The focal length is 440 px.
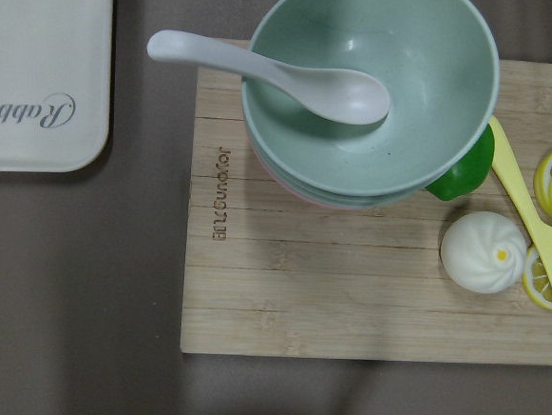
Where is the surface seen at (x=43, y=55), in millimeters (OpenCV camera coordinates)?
(-182, -119, 338)

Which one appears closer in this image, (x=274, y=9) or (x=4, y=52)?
(x=274, y=9)

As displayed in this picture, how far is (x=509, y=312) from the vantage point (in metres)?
0.349

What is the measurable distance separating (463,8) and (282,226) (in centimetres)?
18.5

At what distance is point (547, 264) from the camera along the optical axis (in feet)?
1.122

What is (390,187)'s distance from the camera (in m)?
0.227

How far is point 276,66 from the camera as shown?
0.251m

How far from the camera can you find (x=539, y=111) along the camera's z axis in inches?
14.05

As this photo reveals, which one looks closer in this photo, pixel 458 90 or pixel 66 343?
pixel 458 90

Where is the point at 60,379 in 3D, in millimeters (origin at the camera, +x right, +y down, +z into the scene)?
(-162, 129, 330)

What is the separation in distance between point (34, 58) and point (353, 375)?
0.351 meters

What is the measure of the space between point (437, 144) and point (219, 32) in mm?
197

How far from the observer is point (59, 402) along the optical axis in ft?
1.079

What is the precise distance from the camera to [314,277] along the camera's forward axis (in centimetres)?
33.9

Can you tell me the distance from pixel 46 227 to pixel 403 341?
28.8 centimetres

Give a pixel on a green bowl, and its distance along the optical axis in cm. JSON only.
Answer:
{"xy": [430, 87], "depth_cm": 27.6}

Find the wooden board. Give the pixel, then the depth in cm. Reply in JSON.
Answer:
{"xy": [345, 287], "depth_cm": 34.0}

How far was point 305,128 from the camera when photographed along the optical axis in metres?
0.283

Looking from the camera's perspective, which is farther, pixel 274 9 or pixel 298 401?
pixel 298 401
